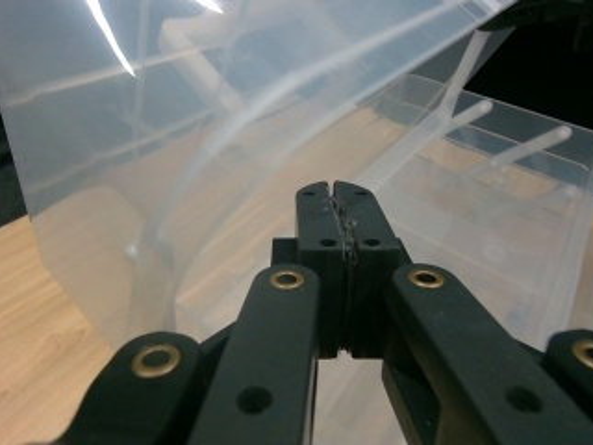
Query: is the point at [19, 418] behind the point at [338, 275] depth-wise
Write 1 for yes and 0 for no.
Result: 1
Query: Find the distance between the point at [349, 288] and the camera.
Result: 9 cm.
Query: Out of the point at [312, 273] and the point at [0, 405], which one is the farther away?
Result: The point at [0, 405].
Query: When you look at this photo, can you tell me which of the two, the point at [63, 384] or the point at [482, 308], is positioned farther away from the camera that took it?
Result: The point at [63, 384].
